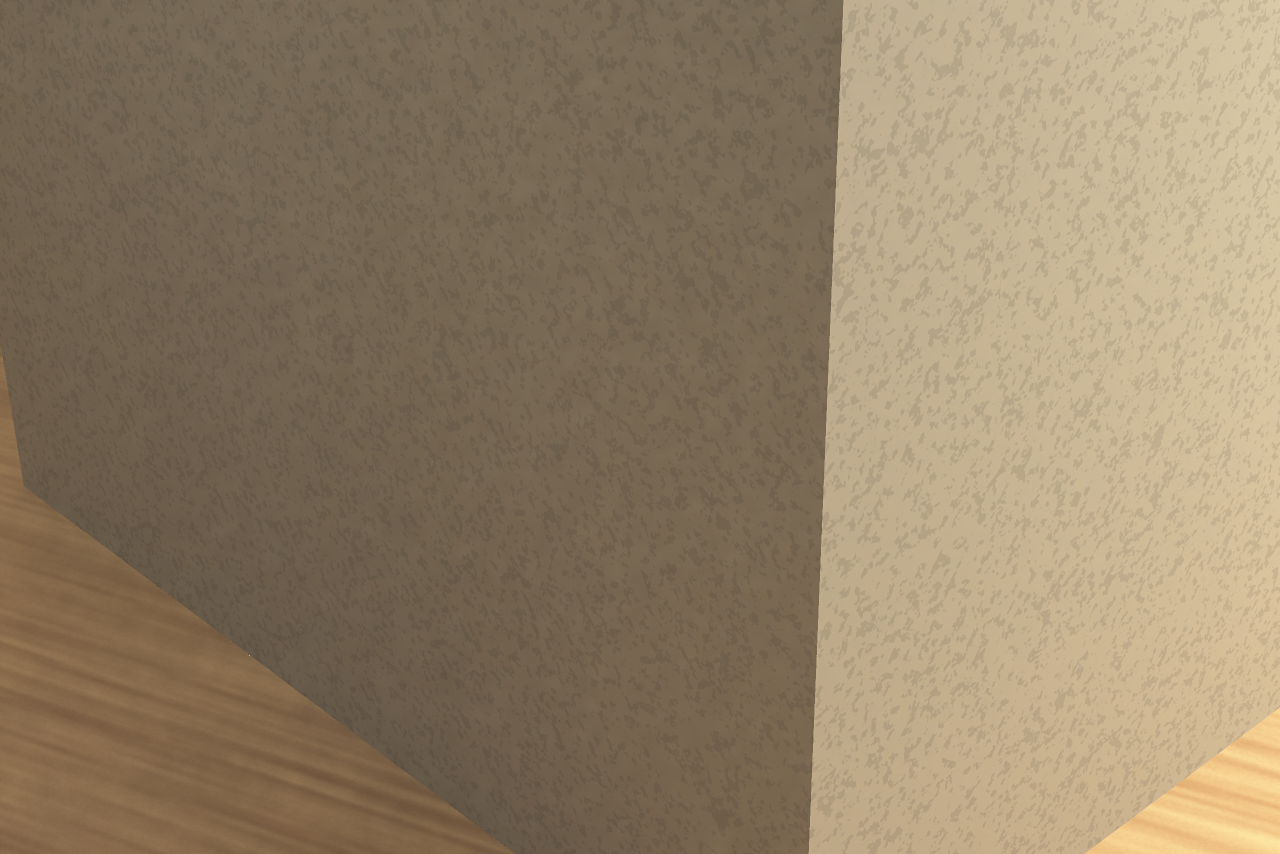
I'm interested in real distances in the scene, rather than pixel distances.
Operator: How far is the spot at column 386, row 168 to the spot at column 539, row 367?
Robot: About 0.046 metres.
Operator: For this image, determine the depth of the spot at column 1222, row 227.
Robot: About 0.429 metres.
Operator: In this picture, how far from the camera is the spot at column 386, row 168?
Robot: About 0.431 metres.
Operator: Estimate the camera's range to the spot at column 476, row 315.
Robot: About 0.427 metres.
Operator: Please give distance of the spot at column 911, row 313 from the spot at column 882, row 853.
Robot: About 0.108 metres.
